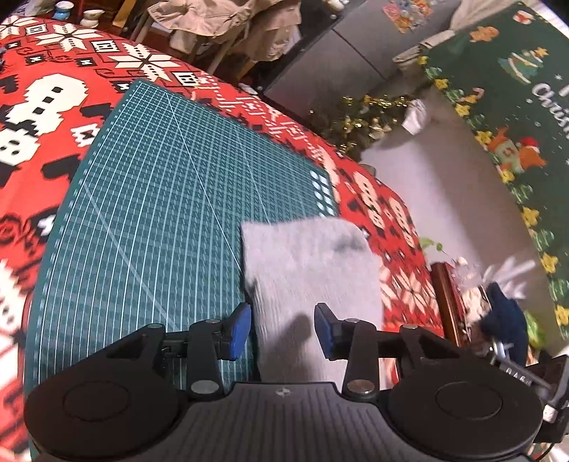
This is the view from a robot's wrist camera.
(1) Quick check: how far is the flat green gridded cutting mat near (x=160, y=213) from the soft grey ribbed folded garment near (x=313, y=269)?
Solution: Approximately 12.9 centimetres
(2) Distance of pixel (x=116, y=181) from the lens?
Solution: Approximately 16.3 centimetres
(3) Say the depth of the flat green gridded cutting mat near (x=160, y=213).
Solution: Approximately 18.0 centimetres
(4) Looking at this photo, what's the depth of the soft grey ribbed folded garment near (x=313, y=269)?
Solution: Approximately 21.9 centimetres
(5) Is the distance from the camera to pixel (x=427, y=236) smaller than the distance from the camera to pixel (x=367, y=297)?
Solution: No
